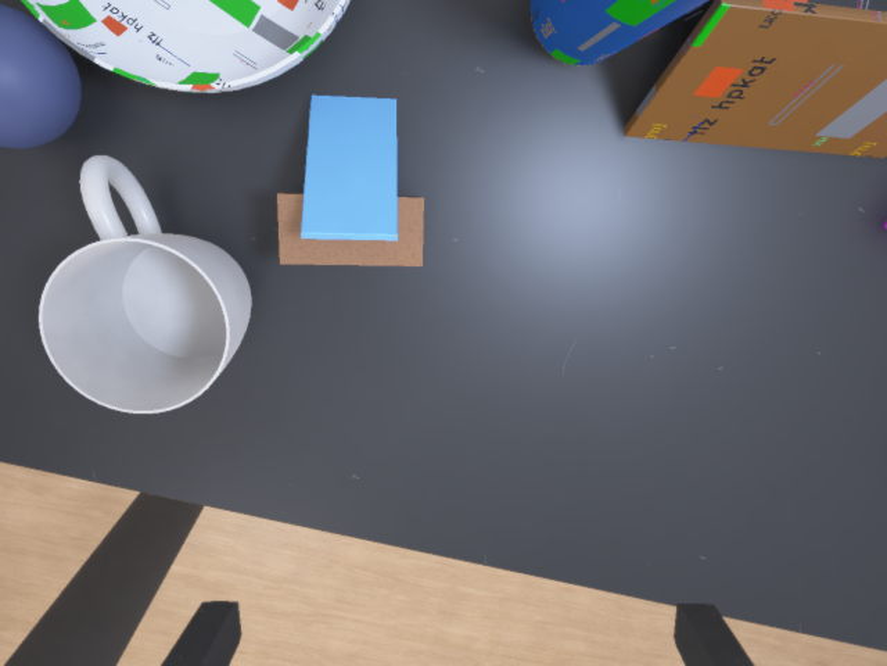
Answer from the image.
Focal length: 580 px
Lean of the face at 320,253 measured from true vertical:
90°
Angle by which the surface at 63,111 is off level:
83°
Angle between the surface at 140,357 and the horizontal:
83°
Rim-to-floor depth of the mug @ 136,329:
6.4 centimeters
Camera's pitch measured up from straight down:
15°
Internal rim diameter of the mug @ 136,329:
7.2 centimeters
